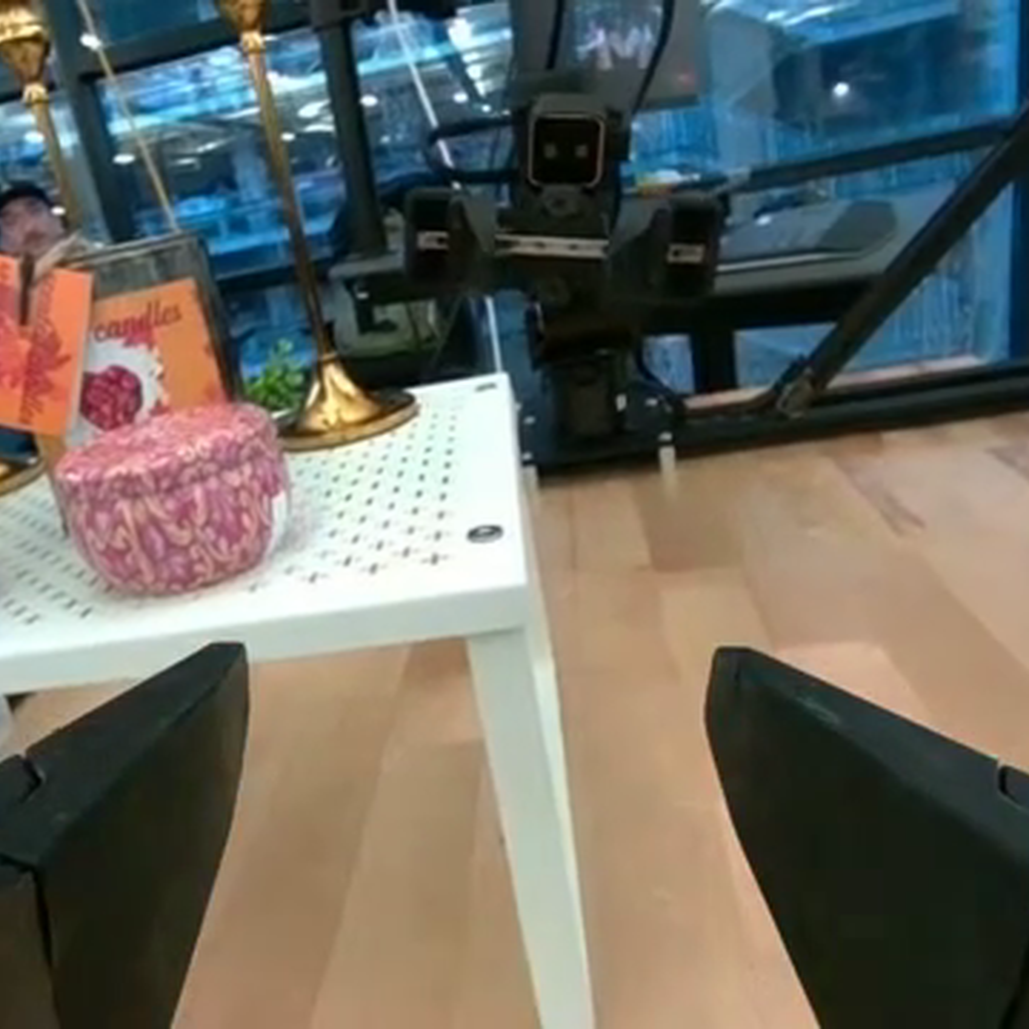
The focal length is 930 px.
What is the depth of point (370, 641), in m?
0.22
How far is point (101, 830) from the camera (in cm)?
6.7
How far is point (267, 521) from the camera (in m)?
0.25
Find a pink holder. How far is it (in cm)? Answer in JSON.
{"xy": [172, 490], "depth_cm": 23.6}
